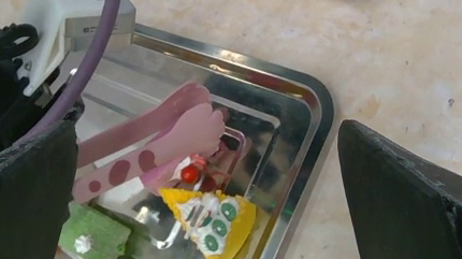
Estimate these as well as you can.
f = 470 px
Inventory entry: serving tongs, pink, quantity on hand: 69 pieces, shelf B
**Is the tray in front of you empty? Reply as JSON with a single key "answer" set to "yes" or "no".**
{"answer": "no"}

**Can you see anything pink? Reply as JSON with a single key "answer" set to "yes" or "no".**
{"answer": "yes"}

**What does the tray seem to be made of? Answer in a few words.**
Shiny metal, perhaps stainless steel

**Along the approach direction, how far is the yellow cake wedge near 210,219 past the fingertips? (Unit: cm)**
4.6 centimeters

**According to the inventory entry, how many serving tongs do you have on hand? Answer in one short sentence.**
There are 69 pieces on hand.

